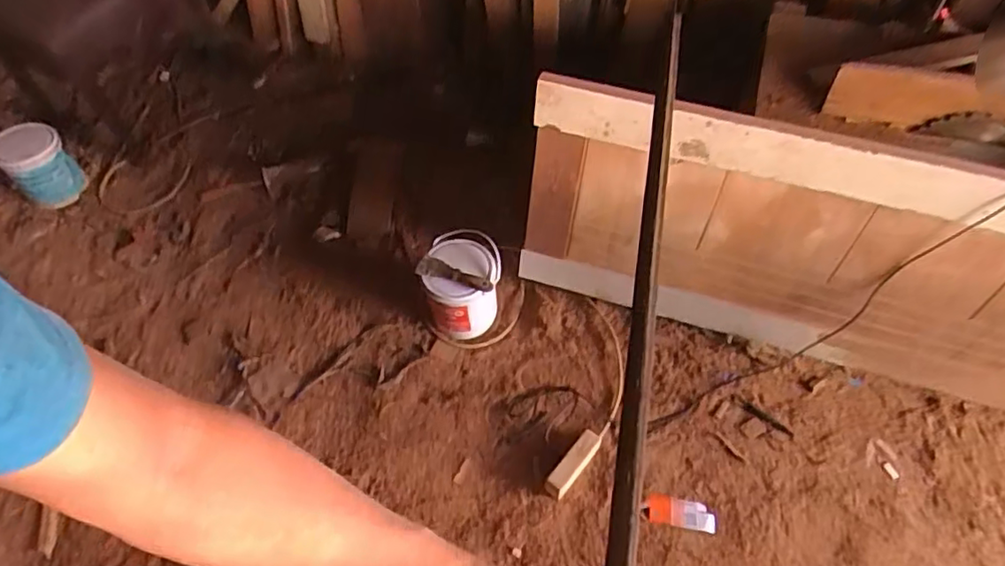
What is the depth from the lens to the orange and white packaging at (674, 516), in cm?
131.1
